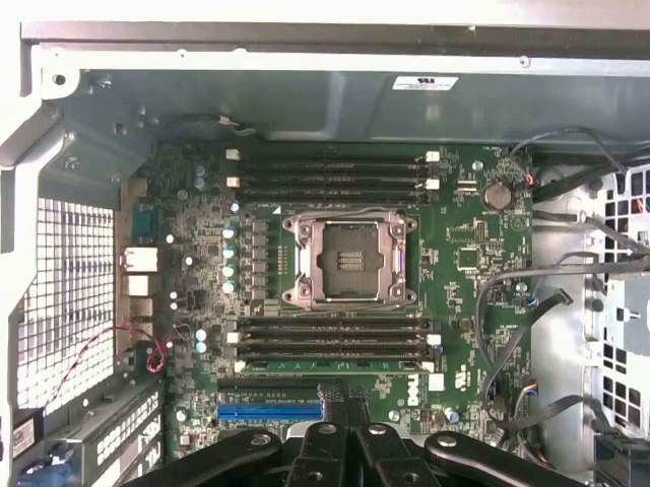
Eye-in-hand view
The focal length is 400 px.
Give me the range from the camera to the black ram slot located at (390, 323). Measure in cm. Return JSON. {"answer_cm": 31}
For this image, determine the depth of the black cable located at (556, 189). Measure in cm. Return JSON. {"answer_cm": 33}
